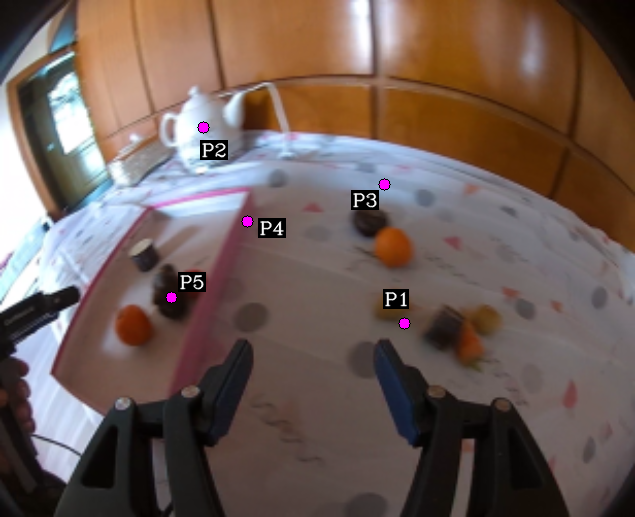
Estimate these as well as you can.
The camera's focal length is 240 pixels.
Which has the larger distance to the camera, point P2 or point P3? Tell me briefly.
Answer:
Point P2 is more distant.
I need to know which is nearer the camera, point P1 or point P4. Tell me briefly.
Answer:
That's point P1.
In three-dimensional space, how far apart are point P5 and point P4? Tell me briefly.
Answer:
Estimated: 5.5 inches.
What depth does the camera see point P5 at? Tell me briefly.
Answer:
Depth: 7.0 inches.
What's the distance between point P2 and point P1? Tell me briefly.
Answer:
About 18.9 inches apart.
